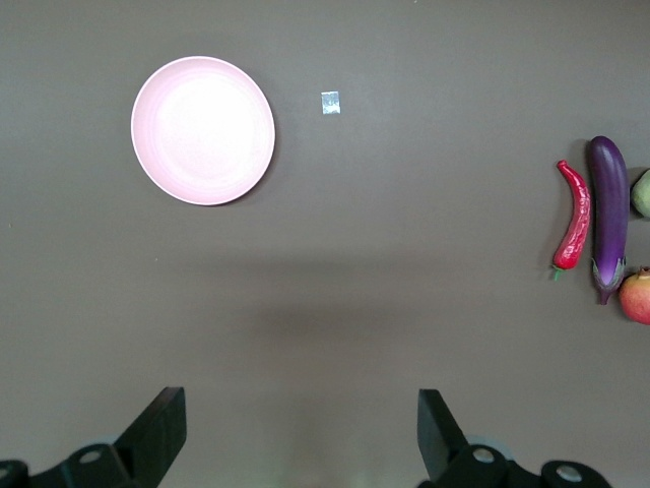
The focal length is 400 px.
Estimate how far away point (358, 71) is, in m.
0.545
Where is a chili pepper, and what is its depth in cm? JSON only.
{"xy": [567, 254], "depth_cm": 57.1}
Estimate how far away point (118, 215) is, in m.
0.583
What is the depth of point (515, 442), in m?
0.652
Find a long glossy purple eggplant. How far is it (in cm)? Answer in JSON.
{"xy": [607, 168], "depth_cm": 54.0}
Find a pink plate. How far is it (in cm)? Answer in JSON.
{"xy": [201, 117], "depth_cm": 55.2}
